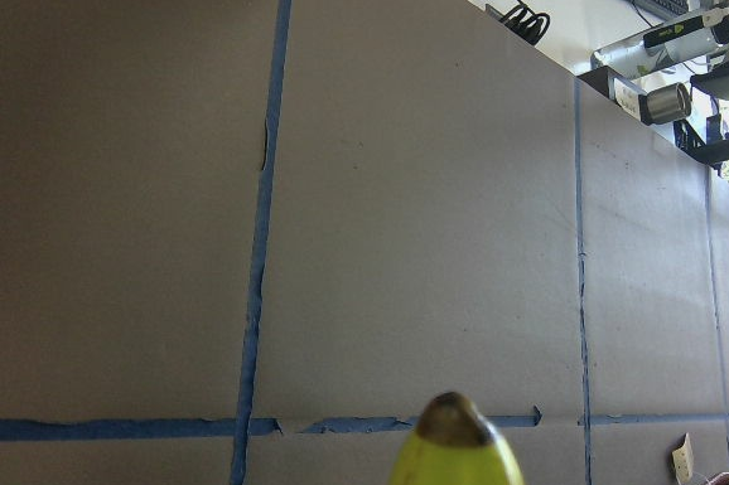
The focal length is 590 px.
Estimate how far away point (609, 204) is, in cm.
72.3
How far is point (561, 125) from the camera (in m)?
0.673
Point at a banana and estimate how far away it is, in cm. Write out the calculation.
Position in the image: (455, 471)
Endpoints: (397, 457), (513, 457)
Span in pixels = 513 - 397 = 116 px
Real span ≈ 4.3 cm
Depth = focal length · real span / span in pixels = 590 · 4.3 / 116 = 21.9 cm
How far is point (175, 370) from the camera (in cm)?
32.9
